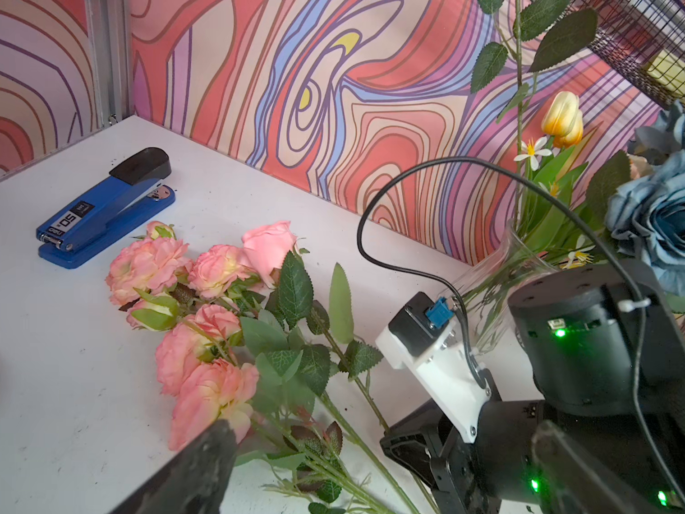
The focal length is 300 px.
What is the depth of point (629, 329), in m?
0.145
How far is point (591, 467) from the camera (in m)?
0.074
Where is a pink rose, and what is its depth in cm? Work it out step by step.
Location: (218, 390)
Opposite edges: (177, 402), (252, 413)
Span in pixels = sqrt((252 - 177)^2 + (413 - 402)^2) = 76 px
Physical span ≈ 5.2 cm
Distance = focal length * physical span / span in pixels = 300 * 5.2 / 76 = 20.5 cm
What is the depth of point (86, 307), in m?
0.271
